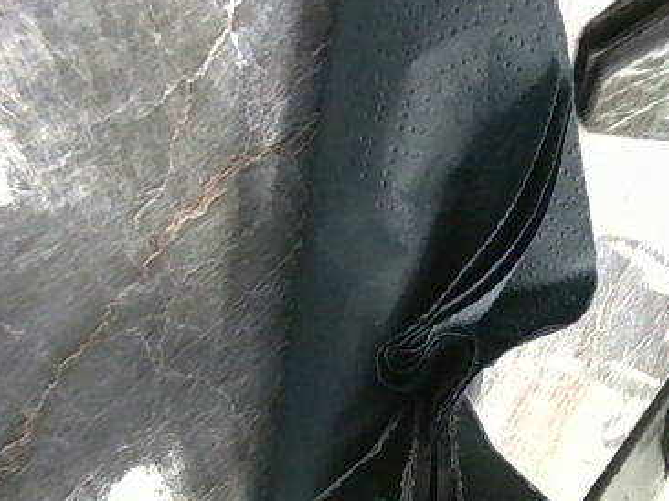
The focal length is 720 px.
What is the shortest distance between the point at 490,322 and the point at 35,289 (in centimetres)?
7.4

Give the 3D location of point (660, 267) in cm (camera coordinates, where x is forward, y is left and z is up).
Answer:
(30.5, -14.6, -0.7)

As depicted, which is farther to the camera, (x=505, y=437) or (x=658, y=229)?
(x=658, y=229)

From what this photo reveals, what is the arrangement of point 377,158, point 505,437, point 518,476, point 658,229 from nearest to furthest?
point 518,476 < point 377,158 < point 505,437 < point 658,229

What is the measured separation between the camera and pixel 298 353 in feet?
0.424

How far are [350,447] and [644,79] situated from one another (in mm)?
80

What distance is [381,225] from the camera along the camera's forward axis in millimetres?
119

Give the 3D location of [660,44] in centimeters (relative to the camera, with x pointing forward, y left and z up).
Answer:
(10.2, -4.8, 3.0)

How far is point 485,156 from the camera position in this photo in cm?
12.4

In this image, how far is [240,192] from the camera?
11.7 cm

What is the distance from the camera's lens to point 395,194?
118 mm

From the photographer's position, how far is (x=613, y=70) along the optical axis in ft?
0.351

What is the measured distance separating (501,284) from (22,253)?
74 millimetres

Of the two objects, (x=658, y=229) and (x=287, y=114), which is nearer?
(x=287, y=114)

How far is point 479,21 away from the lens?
0.384ft

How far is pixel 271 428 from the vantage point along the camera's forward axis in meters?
0.140

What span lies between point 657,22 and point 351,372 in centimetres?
7.6

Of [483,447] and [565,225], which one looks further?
[565,225]

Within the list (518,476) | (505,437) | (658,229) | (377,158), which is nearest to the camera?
(518,476)

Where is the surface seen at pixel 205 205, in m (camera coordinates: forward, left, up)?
(0.113, 0.019, 0.006)

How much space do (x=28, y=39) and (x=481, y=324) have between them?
0.081 m

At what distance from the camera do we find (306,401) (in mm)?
131

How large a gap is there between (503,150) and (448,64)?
1.8cm
